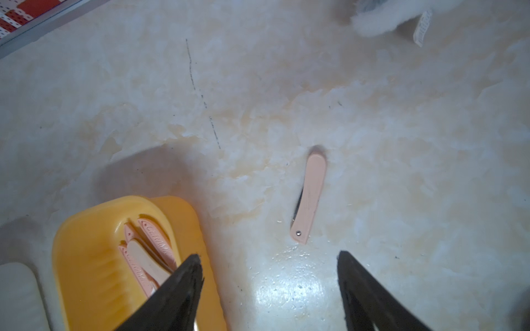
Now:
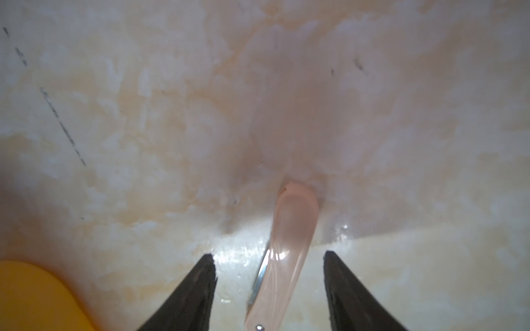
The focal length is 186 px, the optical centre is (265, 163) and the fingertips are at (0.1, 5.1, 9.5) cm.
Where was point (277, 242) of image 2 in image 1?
[307, 180]
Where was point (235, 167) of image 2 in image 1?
[288, 147]
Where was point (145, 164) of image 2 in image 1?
[247, 147]
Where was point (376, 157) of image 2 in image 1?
[352, 140]
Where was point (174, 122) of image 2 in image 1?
[263, 128]
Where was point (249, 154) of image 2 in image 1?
[294, 141]
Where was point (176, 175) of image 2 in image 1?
[261, 151]
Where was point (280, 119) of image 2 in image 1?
[308, 126]
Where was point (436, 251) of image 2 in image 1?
[389, 189]
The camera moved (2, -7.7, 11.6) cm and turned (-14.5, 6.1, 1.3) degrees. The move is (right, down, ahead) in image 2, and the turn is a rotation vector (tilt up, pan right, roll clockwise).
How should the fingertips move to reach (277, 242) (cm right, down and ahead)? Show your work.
Same point in image 1: (307, 180)
Lens distortion: small
With the camera's turn undone = (307, 180) rotated by (14.5, -6.1, -1.3) degrees = (287, 132)
Shift in y = 132 − 242 = -110 px
Pixels from centre = 132 − 163 = -31 px
Depth = (focal length × move down − pixels from centre × move ahead) / shift = (186 × (-7.7) − (-31) × 11.6) / (-110) = (-1432.2 − (-359.6)) / (-110) = -1072.6 / (-110) = 9.8 cm
Right of the camera ≈ 0.7 cm
Down from the camera ≈ 3.9 cm
Offset = (right, down, depth) − fingertips = (0.7, 3.9, 9.8) − (0.1, 5.1, 9.5) = (0.6, -1.2, 0.3) cm
Is that point where the fingertips would close? maybe
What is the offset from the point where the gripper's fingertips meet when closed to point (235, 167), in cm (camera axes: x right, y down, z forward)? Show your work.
Same point in image 1: (288, 147)
Lens distortion: small
With the camera's turn undone = (288, 147) rotated by (14.5, -6.1, -1.3) degrees = (268, 97)
Shift in y = 97 − 167 = -70 px
Pixels from centre = 97 − 163 = -66 px
Depth = (focal length × move down − pixels from centre × move ahead) / shift = (186 × (-7.7) − (-66) × 11.6) / (-70) = (-1432.2 − (-765.6)) / (-70) = -666.6 / (-70) = 9.5 cm
Right of the camera = (x − centre x) × depth / focal length = (235 − 265) × 9.5 / 186 = -1.5 cm
Down from the camera = (y − centre y) × depth / focal length = (167 − 163) × 9.5 / 186 = 0.2 cm
Offset = (right, down, depth) − fingertips = (-1.5, 0.2, 9.5) − (0.1, 5.1, 9.5) = (-1.6, -4.9, 0.0) cm
Is that point where the fingertips would close? no
